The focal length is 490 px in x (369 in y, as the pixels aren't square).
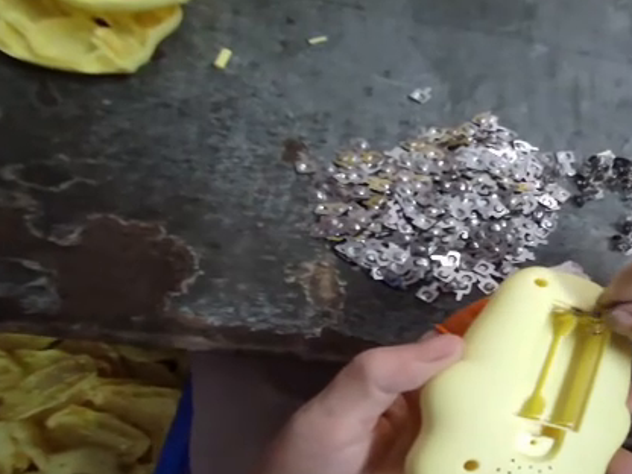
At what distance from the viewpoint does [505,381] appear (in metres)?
0.142

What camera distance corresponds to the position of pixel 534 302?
15.3cm

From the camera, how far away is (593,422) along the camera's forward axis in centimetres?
13.1

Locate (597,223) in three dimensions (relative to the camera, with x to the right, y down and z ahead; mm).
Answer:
(140, -19, 249)

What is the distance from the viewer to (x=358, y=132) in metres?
0.307

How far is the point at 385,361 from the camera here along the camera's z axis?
0.480ft

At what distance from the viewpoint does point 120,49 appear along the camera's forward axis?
339 millimetres

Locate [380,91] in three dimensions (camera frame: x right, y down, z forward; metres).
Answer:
(0.037, -0.102, 0.316)

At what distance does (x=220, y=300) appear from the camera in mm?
282

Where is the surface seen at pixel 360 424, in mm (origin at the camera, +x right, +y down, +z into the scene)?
(8, 74, 151)

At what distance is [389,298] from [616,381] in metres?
0.137

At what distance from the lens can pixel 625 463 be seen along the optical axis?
0.420 feet

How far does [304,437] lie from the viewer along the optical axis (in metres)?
0.155
